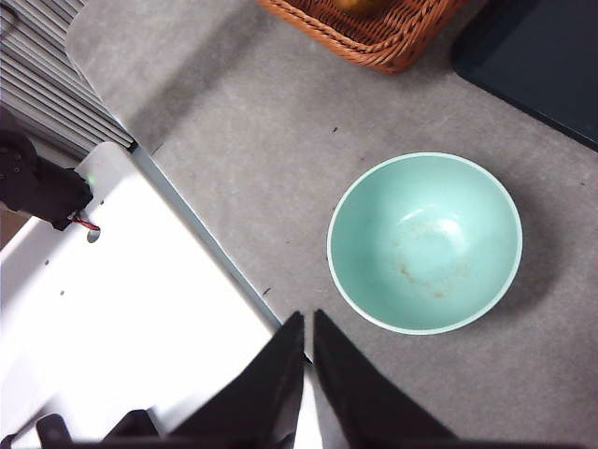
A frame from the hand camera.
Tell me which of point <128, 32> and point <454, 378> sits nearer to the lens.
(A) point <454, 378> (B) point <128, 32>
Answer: (A) point <454, 378>
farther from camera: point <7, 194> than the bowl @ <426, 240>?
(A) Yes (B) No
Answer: (A) Yes
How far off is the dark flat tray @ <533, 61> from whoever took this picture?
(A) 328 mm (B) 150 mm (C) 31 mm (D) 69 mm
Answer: (A) 328 mm
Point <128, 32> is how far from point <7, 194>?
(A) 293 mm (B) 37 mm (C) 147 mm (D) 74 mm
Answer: (A) 293 mm
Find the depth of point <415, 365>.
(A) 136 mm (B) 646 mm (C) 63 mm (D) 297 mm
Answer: (D) 297 mm
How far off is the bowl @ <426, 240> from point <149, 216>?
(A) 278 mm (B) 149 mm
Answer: (A) 278 mm
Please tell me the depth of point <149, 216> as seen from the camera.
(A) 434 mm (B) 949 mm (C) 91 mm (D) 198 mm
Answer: (A) 434 mm
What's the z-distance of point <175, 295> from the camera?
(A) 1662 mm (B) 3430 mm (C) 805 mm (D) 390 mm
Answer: (D) 390 mm
